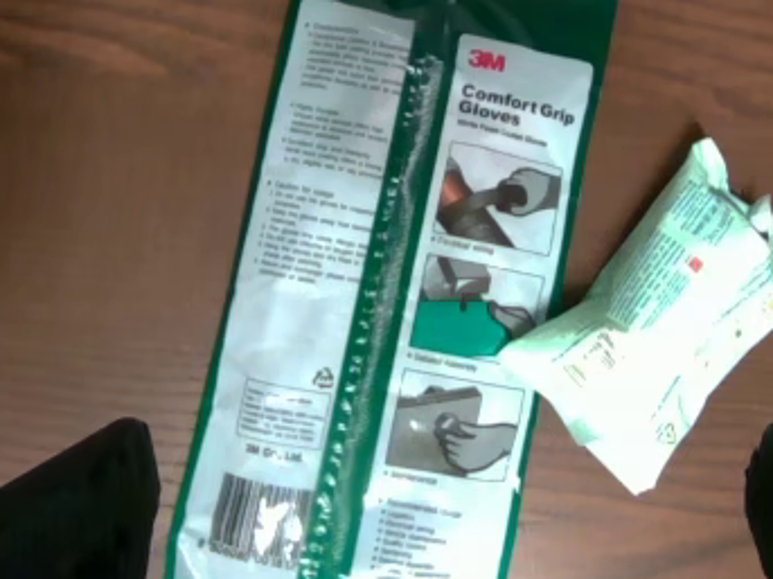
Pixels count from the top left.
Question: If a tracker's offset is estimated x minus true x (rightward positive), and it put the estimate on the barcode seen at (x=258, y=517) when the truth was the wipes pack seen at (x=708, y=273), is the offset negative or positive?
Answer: negative

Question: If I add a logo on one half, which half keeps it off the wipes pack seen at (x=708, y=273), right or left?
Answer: left

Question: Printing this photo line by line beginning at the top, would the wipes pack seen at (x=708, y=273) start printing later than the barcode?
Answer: no

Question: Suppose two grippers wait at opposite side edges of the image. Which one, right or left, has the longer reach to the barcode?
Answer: right

